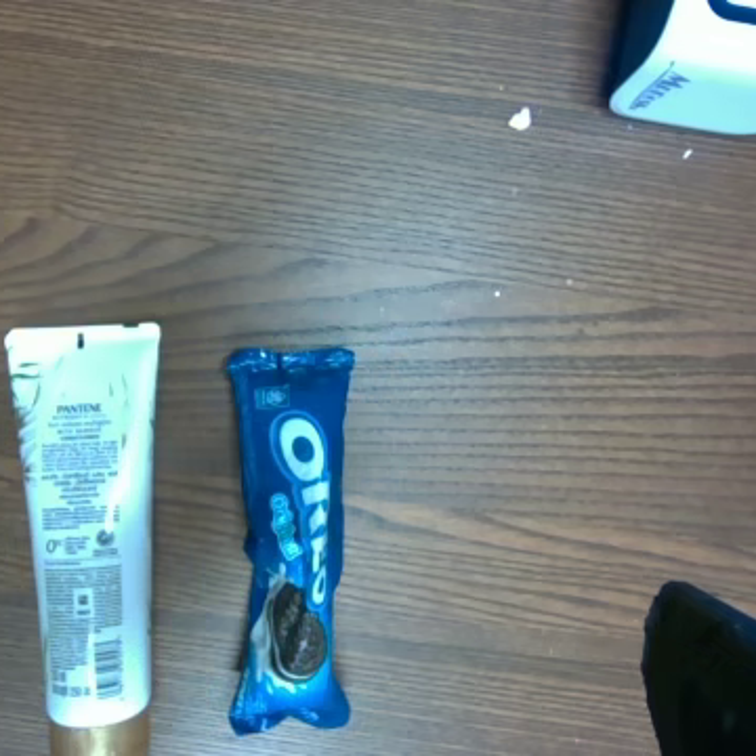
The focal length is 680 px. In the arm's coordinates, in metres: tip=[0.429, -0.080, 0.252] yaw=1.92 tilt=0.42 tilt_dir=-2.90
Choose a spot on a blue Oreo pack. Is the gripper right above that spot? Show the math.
Blue Oreo pack: pixel (288, 385)
Going straight down, the gripper lands at: (252, 434)
Gap right in the image ≈ 0.017 m
Gap up in the image ≈ 0.024 m
Image right, in the arm's axes = (cos(yaw), sin(yaw)) = (cos(1.92), sin(1.92)) = (-0.342, 0.940)
Image up, in the arm's axes = (-sin(yaw), cos(yaw)) = (-0.940, -0.342)
Move = gap right × image right + gap up × image up = 0.017 × (-0.342, 0.940) + 0.024 × (-0.940, -0.342) = (-0.028, 0.008) m
Target = tip + move = (0.429, -0.080) + (-0.028, 0.008) = (0.401, -0.072) m
Distance to move = √((-0.028)² + 0.008²) = 0.029 m
Lined up (within 0.02 m)? 0.029 ≥ 0.02, so no
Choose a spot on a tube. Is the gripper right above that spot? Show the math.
Tube: pixel (85, 368)
Going straight down, the gripper lands at: (252, 434)
Gap right in the image ≈ -0.083 m
Gap up in the image ≈ 0.030 m
Image right, in the arm's axes = (cos(yaw), sin(yaw)) = (cos(1.92), sin(1.92)) = (-0.342, 0.940)
Image up, in the arm's axes = (-sin(yaw), cos(yaw)) = (-0.940, -0.342)
Move = gap right × image right + gap up × image up = -0.083 × (-0.342, 0.940) + 0.030 × (-0.940, -0.342) = (0.000, -0.088) m
Target = tip + move = (0.429, -0.080) + (0.000, -0.088) = (0.429, -0.168) m
Distance to move = √(0.000² + (-0.088)²) = 0.088 m
Lined up (within 0.02 m)? 0.088 ≥ 0.02, so no
